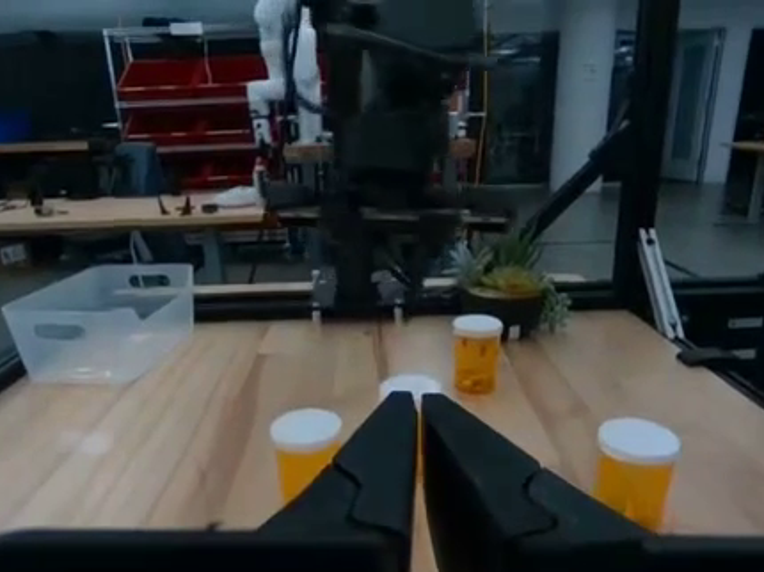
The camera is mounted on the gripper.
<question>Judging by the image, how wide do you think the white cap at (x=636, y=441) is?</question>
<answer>Around 4.6 centimetres.</answer>
